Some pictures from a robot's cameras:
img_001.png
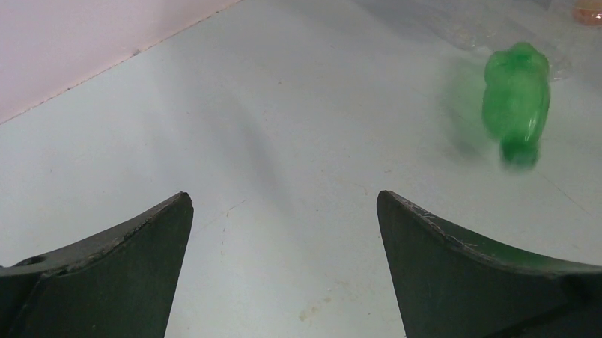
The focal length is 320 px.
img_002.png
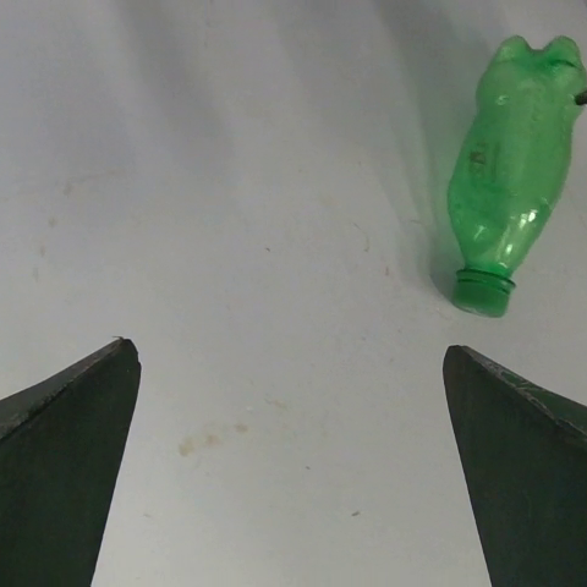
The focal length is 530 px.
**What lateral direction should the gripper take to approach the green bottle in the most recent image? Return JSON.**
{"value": "right"}

